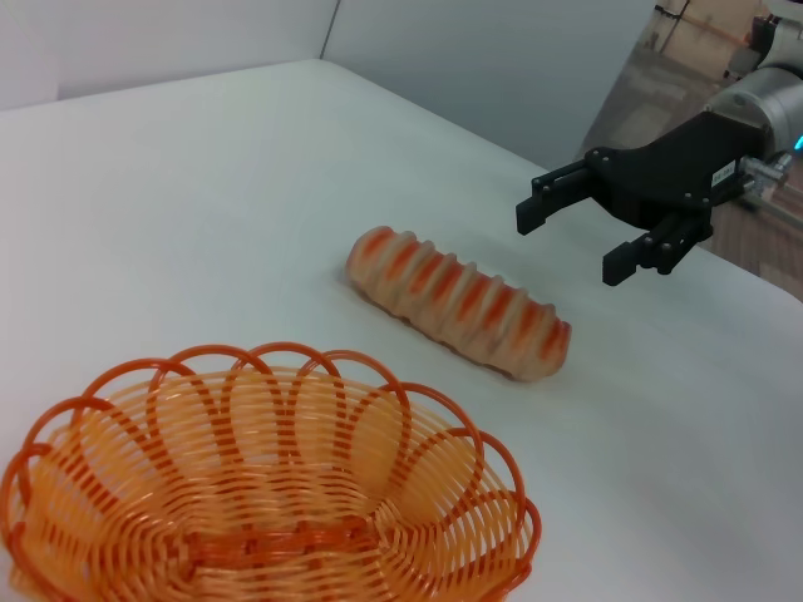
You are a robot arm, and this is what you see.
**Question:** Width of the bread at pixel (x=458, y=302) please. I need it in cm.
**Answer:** 5.2 cm.

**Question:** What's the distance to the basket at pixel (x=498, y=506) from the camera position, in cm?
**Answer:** 30.9 cm.

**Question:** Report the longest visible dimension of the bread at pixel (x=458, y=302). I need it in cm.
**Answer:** 13.8 cm.

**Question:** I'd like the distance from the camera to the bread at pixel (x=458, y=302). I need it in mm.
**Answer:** 436 mm.

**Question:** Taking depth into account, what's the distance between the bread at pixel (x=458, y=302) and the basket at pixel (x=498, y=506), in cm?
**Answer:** 15.1 cm.

